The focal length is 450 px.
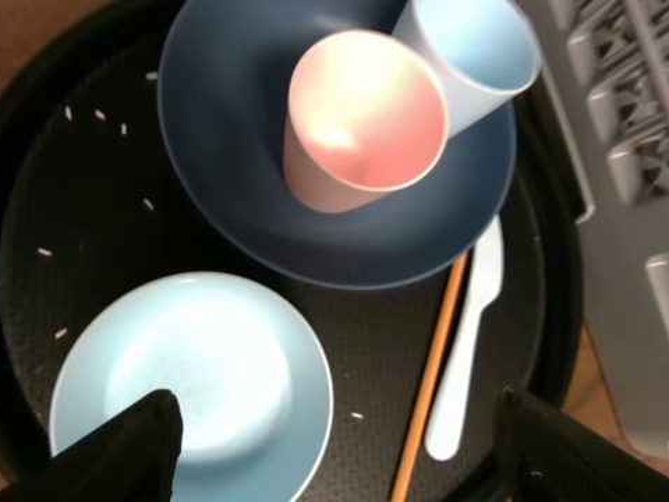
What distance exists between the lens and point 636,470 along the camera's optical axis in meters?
0.063

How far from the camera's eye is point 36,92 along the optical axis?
0.780 ft

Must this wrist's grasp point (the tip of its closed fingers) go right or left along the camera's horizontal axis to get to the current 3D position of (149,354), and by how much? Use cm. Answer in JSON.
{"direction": "left", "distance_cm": 9.7}

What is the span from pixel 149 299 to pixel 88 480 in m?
0.155

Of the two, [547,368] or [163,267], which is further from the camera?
[547,368]

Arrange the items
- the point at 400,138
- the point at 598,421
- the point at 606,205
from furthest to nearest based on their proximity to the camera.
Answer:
the point at 598,421
the point at 606,205
the point at 400,138

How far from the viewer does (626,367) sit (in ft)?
0.971

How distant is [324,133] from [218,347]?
0.452ft

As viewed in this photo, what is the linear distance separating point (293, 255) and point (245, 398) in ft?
0.267

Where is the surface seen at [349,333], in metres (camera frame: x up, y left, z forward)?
(-0.049, -0.009, 0.271)

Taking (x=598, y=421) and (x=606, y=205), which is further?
(x=598, y=421)

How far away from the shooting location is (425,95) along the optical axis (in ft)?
0.719

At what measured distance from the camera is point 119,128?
257 mm

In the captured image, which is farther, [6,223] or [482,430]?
[482,430]

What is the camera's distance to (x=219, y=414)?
9.48 inches

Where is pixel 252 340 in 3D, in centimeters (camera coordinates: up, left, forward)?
(-4.9, 4.5, 25.0)

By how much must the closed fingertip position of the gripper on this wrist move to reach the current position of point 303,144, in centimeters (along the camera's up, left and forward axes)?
(7.9, 1.3, 9.6)

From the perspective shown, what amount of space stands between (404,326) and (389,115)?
126mm

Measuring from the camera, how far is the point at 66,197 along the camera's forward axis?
24.4cm

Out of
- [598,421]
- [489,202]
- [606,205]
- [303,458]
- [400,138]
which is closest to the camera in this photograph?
[303,458]

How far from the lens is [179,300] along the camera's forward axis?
22.7cm

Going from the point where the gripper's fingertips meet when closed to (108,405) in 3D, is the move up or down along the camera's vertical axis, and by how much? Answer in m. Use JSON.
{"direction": "down", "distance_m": 0.043}

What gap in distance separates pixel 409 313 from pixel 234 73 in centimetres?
18.1

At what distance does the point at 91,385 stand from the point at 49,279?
0.211 feet

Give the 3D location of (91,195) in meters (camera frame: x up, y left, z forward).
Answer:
(0.030, 0.133, 0.247)

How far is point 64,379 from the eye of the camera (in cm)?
18.7

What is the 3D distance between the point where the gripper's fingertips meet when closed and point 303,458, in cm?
13.7
